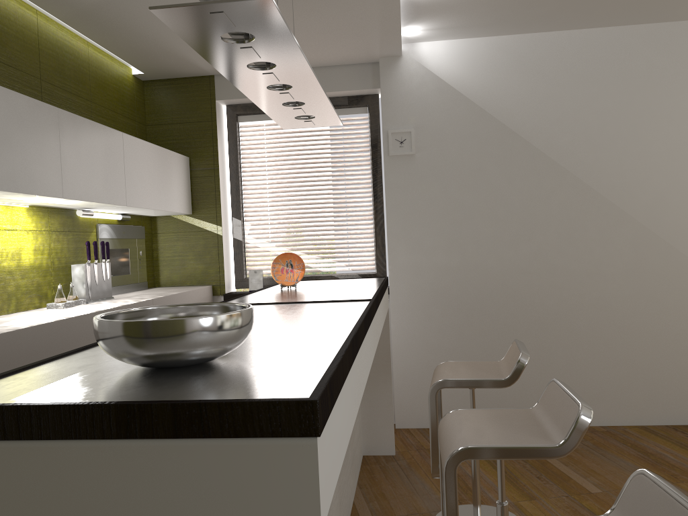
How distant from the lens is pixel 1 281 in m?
2.88

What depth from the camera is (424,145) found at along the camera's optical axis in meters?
4.24

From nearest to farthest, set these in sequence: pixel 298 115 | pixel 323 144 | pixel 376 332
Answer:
pixel 376 332 → pixel 298 115 → pixel 323 144

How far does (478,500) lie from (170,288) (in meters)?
2.63

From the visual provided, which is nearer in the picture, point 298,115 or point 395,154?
point 298,115

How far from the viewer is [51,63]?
3.36 m

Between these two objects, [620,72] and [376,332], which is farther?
[620,72]

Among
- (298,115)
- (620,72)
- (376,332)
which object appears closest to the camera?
(376,332)

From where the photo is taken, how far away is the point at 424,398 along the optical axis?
169 inches

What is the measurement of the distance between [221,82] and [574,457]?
11.6 ft

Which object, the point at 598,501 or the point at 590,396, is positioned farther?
the point at 590,396

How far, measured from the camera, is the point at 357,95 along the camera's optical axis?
14.9 feet

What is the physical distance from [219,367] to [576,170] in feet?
11.8

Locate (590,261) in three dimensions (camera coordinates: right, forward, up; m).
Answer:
(1.71, 4.13, -0.03)

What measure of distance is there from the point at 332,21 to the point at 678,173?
8.36 feet

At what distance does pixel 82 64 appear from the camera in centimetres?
369

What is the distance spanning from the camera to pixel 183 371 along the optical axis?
3.65 feet

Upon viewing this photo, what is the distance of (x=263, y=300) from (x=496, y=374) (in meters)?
1.08

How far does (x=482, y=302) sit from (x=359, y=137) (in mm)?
1549

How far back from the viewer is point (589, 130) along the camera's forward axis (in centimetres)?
411

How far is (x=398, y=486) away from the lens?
329cm

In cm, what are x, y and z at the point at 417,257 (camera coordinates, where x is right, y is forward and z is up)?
(53, 426, 0)

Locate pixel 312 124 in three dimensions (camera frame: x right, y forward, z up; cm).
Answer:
(-17, 311, 70)
